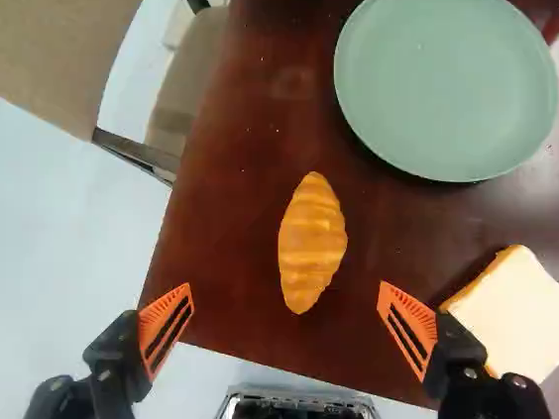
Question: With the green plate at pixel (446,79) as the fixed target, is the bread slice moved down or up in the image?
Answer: up

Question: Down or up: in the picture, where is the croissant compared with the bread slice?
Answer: up

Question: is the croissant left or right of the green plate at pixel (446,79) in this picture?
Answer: left

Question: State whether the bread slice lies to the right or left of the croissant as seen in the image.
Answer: right

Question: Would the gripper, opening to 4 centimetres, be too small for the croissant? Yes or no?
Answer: yes

